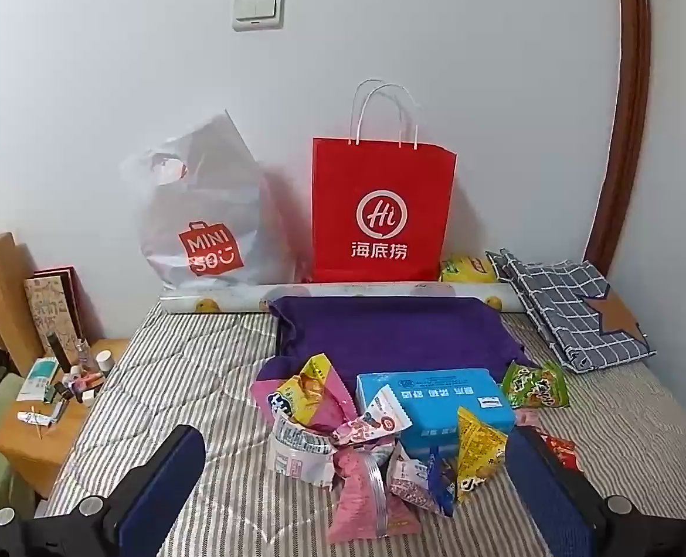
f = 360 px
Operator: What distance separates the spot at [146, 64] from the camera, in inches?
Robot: 20.2 in
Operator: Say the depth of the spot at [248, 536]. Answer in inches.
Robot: 9.5 in
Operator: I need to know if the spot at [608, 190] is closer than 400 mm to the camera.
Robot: no
